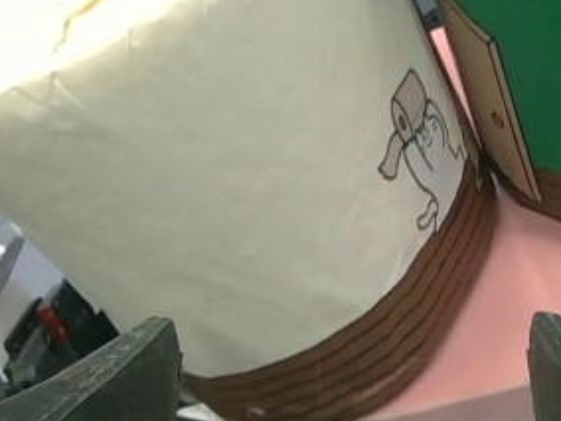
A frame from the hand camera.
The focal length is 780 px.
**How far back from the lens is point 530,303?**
Around 19.3 cm.

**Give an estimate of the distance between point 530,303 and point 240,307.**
Straight line: 7.7 cm.

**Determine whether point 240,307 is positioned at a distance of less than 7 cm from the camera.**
No.

